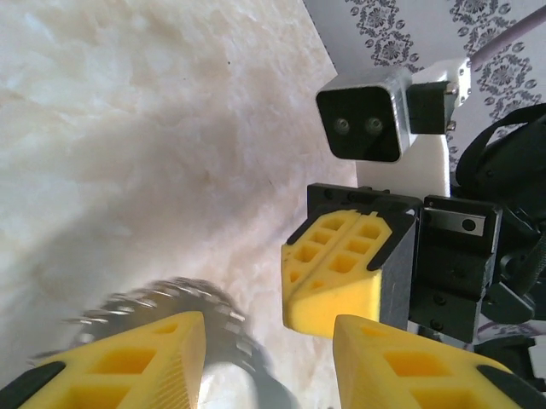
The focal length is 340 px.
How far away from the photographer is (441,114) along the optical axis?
14.9 cm

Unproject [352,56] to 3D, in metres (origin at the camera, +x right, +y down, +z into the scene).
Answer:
(0.158, -0.278, 0.615)

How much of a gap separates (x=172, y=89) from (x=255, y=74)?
0.127 meters

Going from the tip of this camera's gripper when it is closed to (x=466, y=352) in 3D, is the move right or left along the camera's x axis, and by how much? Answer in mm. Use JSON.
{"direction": "right", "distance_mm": 41}

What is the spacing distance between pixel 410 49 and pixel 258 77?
348 millimetres

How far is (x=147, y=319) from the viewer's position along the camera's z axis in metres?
0.200

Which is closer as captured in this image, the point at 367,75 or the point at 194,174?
the point at 367,75

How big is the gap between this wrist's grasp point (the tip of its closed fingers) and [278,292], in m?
0.206

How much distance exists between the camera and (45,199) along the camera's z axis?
17.7 cm

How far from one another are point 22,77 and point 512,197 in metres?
0.287

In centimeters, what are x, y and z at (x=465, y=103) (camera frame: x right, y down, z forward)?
(33.7, -17.7, 56.6)

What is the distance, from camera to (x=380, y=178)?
19.4 cm

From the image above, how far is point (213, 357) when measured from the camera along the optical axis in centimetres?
22.8

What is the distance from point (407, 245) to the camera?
148mm

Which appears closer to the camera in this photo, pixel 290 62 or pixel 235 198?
pixel 235 198

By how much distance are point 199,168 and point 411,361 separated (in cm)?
22.1

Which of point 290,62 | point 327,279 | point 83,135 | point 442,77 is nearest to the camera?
point 327,279

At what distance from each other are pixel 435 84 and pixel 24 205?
20.7 cm

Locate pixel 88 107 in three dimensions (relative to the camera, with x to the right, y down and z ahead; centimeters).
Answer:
(-11.3, -6.3, 20.9)

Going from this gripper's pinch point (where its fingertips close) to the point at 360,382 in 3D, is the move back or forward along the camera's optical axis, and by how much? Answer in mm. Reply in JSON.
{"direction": "back", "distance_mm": 23}

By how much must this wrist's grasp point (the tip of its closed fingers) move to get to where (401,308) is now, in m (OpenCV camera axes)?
(0.061, 0.013, 0.061)

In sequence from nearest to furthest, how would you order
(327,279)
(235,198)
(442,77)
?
(327,279)
(442,77)
(235,198)

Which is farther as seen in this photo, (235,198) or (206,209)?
(235,198)

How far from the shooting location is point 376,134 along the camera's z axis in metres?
0.163

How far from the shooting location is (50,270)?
17.0 cm

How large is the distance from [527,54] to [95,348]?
0.663 m

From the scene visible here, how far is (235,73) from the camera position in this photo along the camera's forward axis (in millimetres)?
338
